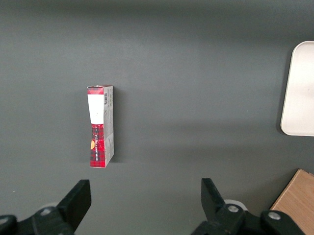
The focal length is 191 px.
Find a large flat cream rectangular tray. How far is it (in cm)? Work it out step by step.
Pixel: (299, 88)
Edges: (296, 46), (296, 135)
Apparent span = 135 - 46 = 89 px
Real span ~ 24.9 cm
Distance = focal length * real span / apparent span = 191 * 24.9 / 89 = 53.4 cm
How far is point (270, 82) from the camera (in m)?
0.52
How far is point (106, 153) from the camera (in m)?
0.47
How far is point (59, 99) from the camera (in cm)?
52.4
